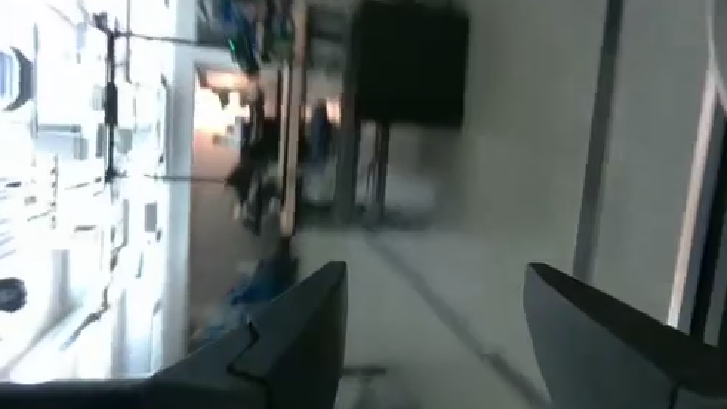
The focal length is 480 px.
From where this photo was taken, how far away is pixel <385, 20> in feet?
approximately 7.7 ft
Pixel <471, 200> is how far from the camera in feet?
approximately 7.9 ft
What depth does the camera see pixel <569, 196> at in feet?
approximately 5.5 ft
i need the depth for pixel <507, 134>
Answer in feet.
approximately 6.9 ft
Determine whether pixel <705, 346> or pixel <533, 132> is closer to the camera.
pixel <705, 346>
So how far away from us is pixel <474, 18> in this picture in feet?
approximately 8.1 ft
